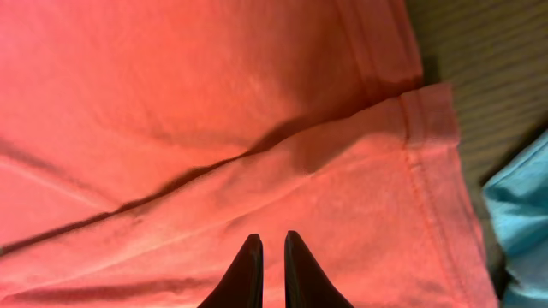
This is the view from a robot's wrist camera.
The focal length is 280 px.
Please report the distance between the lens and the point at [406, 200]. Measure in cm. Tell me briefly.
The camera is separated from the point at [406, 200] by 14cm.
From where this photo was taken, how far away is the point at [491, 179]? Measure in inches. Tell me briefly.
The distance from the camera to the point at [491, 179] is 5in.
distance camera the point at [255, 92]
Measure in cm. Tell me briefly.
The point at [255, 92] has a depth from the camera of 14cm.
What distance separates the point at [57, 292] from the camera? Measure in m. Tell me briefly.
Relative to the camera, the point at [57, 292] sits at a depth of 0.23m.
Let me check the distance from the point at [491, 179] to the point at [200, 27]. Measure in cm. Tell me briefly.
The vector from the point at [491, 179] to the point at [200, 27] has a length of 15cm.
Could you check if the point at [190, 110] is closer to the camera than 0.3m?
Yes.
